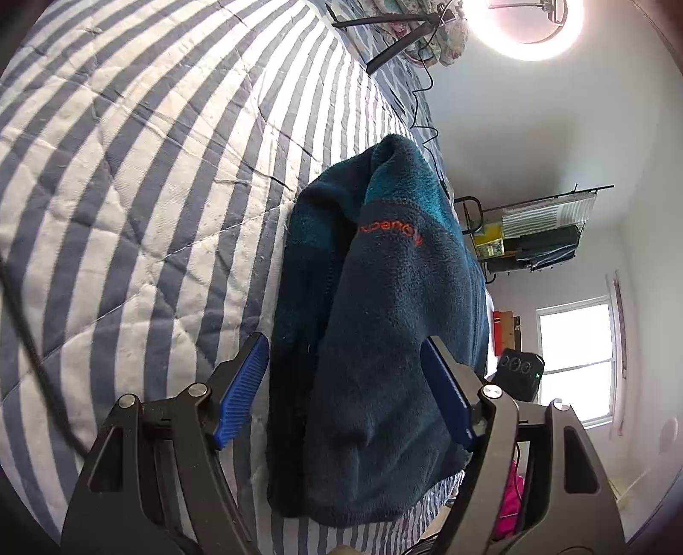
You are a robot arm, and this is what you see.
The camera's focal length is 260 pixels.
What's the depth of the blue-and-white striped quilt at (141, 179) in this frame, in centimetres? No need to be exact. Approx. 9 centimetres
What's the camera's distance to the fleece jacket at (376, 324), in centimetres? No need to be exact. Approx. 11 centimetres
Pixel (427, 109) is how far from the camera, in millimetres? Approx. 1032 millimetres
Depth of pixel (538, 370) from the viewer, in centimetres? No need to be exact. Approx. 32 centimetres
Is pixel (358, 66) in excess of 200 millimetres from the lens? Yes
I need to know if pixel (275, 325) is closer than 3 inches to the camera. No
